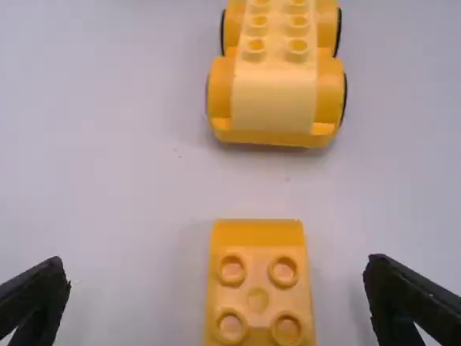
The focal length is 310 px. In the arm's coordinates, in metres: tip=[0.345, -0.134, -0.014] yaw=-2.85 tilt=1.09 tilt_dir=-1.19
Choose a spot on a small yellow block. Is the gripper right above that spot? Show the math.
Small yellow block: at (257, 282)
Spot straight below the gripper: (218, 275)
Error right in the picture ≈ 0.012 m
Error up in the picture ≈ -0.002 m
Picture right, in the arm's axes = (cos(yaw), sin(yaw)) = (cos(-2.85), sin(-2.85)) = (-0.958, -0.287)
Picture up, in the arm's axes = (-sin(yaw), cos(yaw)) = (0.287, -0.958)
Move = error right · picture right + error up · picture up = 0.012 · (-0.958, -0.287) + (-0.002) · (0.287, -0.958) = (-0.012, -0.002) m
Goal = tip + move = (0.345, -0.134) + (-0.012, -0.002) = (0.333, -0.136) m
Distance to move = √((-0.012)² + (-0.002)²) = 0.012 m
Lined up (within 0.02 m)? 0.012 < 0.02, so yes
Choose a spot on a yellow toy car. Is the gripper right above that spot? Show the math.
Yellow toy car: at (275, 103)
Spot straight below the gripper: (218, 275)
Error right in the picture ≈ 0.025 m
Error up in the picture ≈ 0.062 m
Picture right, in the arm's axes = (cos(yaw), sin(yaw)) = (cos(-2.85), sin(-2.85)) = (-0.958, -0.287)
Picture up, in the arm's axes = (-sin(yaw), cos(yaw)) = (0.287, -0.958)
Move = error right · picture right + error up · picture up = 0.025 · (-0.958, -0.287) + 0.062 · (0.287, -0.958) = (-0.006, -0.067) m
Goal = tip + move = (0.345, -0.134) + (-0.006, -0.067) = (0.339, -0.201) m
Distance to move = √((-0.006)² + (-0.067)²) = 0.067 m
Lined up (within 0.02 m)? 0.067 ≥ 0.02, so no
